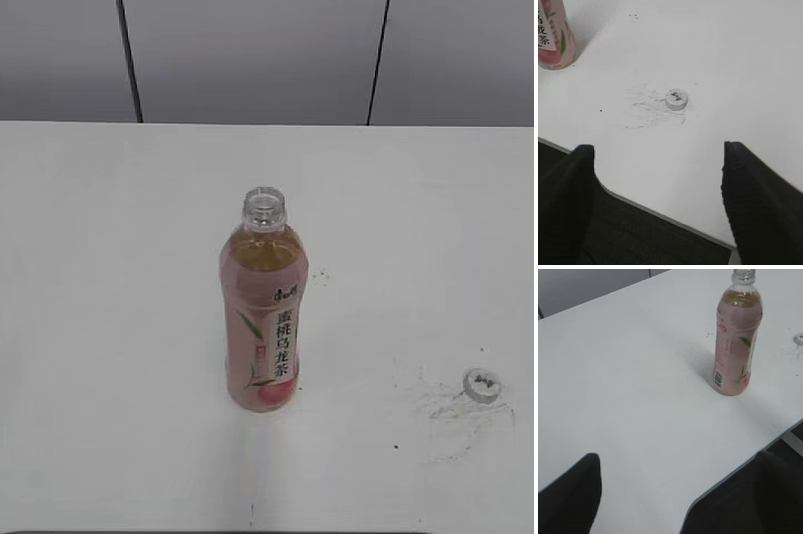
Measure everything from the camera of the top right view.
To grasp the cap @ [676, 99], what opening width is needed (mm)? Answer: 30
